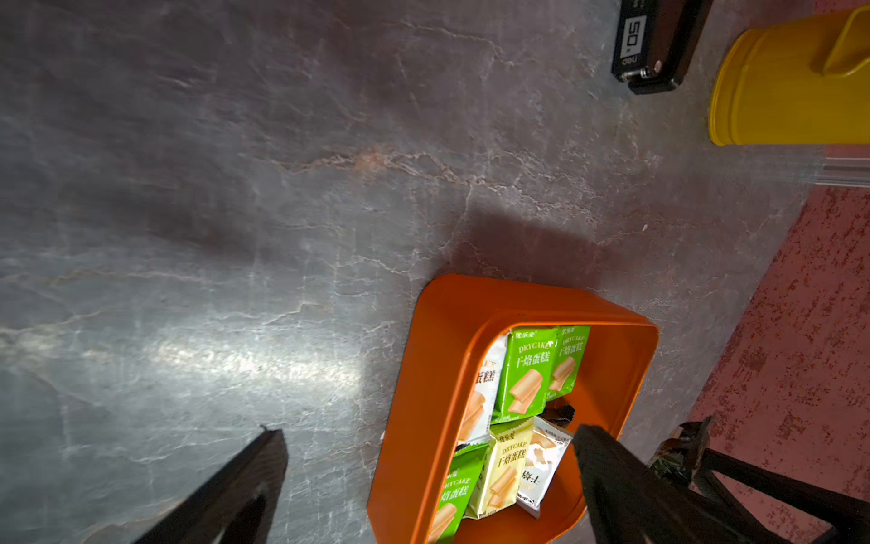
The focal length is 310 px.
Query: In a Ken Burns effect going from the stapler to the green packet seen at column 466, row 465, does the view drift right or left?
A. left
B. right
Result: A. left
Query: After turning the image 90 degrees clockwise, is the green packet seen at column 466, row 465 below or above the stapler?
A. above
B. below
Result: A. above
